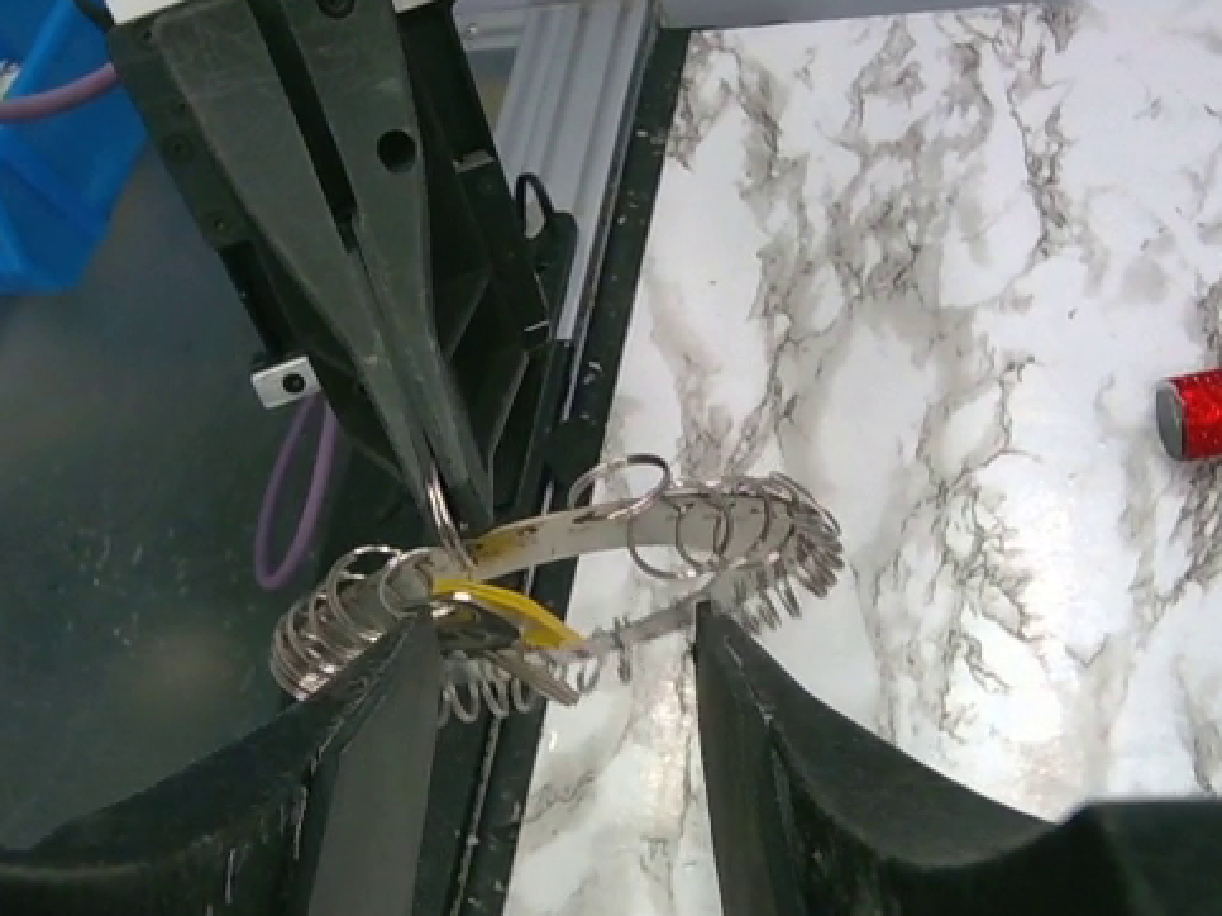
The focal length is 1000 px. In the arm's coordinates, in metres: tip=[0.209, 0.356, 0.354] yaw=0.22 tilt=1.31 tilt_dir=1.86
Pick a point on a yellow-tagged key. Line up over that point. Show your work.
Yellow-tagged key: pixel (514, 608)
Where the gripper would land: (793, 849)
Gap right in the picture ≈ -0.023 m
Gap up in the picture ≈ 0.018 m
Picture right, in the arm's axes = (cos(yaw), sin(yaw)) = (cos(0.22), sin(0.22)) = (0.976, 0.218)
Picture up, in the arm's axes = (-sin(yaw), cos(yaw)) = (-0.218, 0.976)
Move = gap right × picture right + gap up × picture up = -0.023 × (0.976, 0.218) + 0.018 × (-0.218, 0.976) = (-0.026, 0.013) m
Target = tip + move = (0.209, 0.356) + (-0.026, 0.013) = (0.183, 0.369) m
Length of the move = √((-0.026)² + 0.013²) = 0.029 m
Already lined up (within 0.02 m)? 0.029 ≥ 0.02, so no
